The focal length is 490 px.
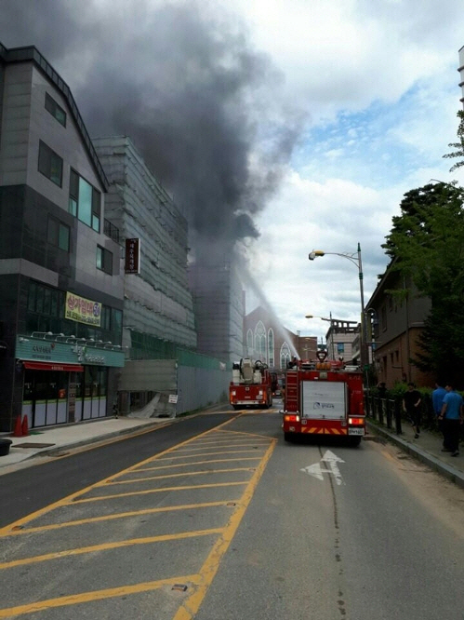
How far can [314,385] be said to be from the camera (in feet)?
43.2

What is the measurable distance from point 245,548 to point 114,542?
1.36 meters

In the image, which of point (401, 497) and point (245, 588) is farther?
point (401, 497)

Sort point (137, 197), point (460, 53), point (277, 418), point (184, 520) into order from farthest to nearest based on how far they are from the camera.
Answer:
point (137, 197)
point (277, 418)
point (460, 53)
point (184, 520)

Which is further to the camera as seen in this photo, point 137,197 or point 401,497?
point 137,197

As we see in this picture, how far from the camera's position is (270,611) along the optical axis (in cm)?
359

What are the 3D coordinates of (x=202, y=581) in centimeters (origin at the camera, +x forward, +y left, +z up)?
(407, 25, -225)

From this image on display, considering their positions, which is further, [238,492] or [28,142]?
[28,142]

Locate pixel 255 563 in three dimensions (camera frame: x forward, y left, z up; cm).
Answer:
(450, -21, -232)

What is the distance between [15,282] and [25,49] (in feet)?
29.5

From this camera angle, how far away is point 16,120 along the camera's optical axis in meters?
18.3

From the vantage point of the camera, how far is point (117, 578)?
4.15 metres

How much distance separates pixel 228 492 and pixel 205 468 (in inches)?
82.8

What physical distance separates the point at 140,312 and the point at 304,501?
2699cm

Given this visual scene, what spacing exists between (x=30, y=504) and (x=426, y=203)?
34439 millimetres

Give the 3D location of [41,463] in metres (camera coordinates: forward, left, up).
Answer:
(11.33, 4.40, -3.53)

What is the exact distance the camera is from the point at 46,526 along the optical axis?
229 inches

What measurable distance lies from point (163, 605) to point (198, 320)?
51859mm

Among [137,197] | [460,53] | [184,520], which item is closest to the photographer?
[184,520]

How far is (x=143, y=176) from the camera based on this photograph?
3597 cm

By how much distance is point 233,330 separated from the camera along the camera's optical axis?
57.5 m

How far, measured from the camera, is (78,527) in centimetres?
572

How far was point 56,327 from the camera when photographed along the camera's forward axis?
19.4m
